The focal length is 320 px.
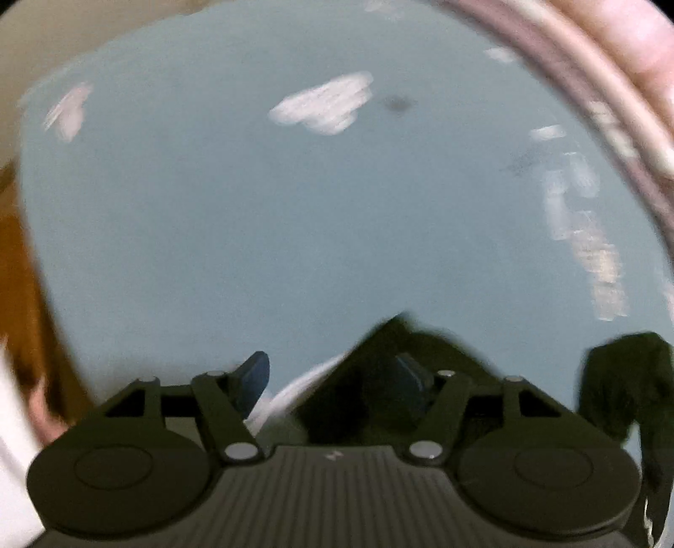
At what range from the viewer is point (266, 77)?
29.3 centimetres

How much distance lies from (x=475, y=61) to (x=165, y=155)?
58.5 cm

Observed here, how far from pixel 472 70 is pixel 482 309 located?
468mm

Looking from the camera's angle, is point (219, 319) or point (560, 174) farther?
point (560, 174)

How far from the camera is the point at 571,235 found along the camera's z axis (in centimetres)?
35.2

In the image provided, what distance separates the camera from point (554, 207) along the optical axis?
35.9 cm

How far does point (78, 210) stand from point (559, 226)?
1.806 feet

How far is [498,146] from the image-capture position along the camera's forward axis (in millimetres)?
362

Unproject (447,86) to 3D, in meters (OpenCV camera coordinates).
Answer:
(0.167, -0.303, 0.382)

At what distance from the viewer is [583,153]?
0.476 metres

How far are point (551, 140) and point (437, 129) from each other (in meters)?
0.300

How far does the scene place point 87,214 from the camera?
19.9cm

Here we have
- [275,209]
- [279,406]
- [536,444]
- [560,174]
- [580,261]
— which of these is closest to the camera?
[536,444]

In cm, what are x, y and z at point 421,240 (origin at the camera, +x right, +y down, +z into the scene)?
(7.5, -4.2, 27.1)

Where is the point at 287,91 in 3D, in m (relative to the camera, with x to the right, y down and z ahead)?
(-0.053, -0.212, 0.291)

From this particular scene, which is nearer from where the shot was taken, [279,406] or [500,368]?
[279,406]

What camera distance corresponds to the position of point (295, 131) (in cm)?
27.5

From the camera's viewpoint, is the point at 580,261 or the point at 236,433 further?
the point at 580,261

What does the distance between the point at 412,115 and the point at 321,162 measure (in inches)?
5.99

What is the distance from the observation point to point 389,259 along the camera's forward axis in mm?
256

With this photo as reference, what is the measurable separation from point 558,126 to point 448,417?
0.700 meters

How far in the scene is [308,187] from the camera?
0.258 meters

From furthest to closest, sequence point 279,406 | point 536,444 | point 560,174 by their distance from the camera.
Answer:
point 560,174, point 279,406, point 536,444
